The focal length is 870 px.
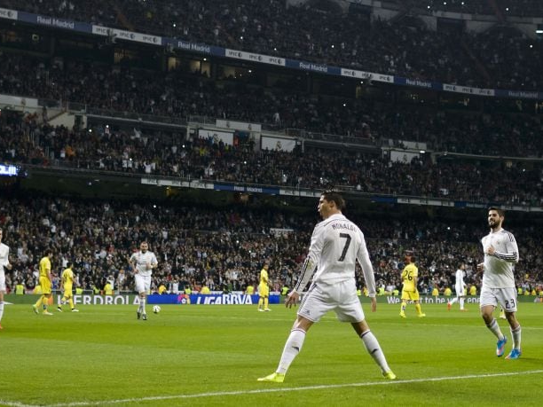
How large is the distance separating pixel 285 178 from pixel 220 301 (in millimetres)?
18632

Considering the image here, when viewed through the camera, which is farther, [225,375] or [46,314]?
[46,314]

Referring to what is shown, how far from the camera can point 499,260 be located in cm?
1616

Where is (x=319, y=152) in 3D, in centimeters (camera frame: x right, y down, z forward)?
(428, -455, 7714)

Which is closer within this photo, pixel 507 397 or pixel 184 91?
pixel 507 397

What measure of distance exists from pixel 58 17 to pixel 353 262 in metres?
55.9

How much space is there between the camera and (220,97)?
7425cm

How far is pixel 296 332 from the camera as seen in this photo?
37.5 ft

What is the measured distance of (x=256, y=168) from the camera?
69428mm

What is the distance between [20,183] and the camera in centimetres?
6029

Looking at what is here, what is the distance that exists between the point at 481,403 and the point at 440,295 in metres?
56.0

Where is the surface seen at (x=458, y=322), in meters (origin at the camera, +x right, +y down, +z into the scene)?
(6.96, 4.43, 32.59)

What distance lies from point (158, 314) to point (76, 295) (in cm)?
1366

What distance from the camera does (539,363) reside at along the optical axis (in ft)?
51.1

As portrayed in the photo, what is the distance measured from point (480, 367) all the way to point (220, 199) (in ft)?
185

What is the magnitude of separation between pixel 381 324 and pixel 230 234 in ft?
115

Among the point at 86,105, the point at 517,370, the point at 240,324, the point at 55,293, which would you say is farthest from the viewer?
the point at 86,105

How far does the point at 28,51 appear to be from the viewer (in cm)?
6708

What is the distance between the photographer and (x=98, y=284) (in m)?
51.6

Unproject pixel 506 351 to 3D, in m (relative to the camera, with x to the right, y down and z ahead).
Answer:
(4.79, 3.02, 17.85)

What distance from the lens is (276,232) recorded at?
224 feet

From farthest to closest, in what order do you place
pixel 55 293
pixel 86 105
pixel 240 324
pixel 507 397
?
pixel 86 105 > pixel 55 293 > pixel 240 324 > pixel 507 397

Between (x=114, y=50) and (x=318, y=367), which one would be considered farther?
(x=114, y=50)
